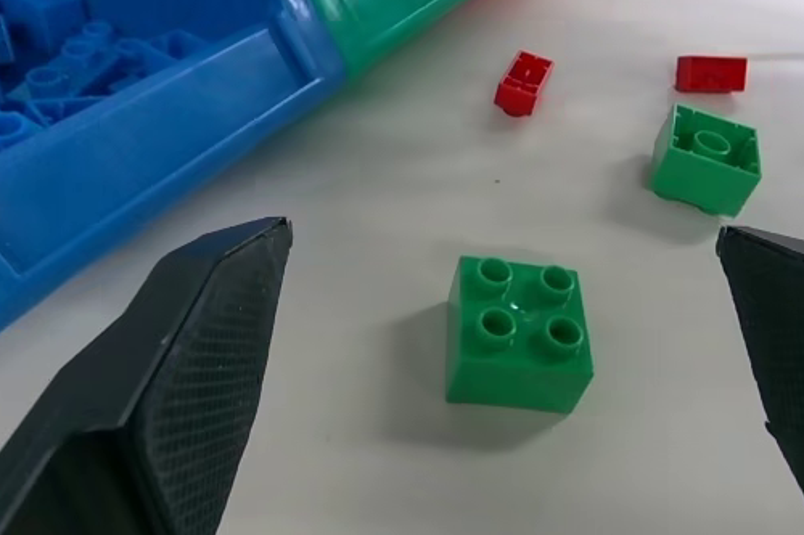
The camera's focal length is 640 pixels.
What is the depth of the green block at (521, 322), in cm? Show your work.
Physical size ≈ 3.6 cm
Endpoints: (514, 406), (527, 265)
Apparent size = √((527 − 514)² + (406 − 265)²) = 142 px
Depth = focal length × physical size ÷ apparent size = 640 × 3.6 ÷ 142 = 16.2 cm
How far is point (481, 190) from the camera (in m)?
0.216
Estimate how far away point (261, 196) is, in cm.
19.6
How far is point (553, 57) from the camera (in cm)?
28.5
